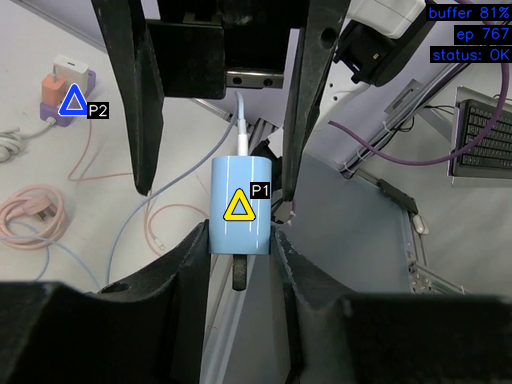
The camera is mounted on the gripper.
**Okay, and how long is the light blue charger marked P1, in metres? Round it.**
0.04

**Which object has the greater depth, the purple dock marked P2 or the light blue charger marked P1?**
purple dock

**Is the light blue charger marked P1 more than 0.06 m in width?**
No.

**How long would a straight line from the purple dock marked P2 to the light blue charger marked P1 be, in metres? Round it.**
0.62

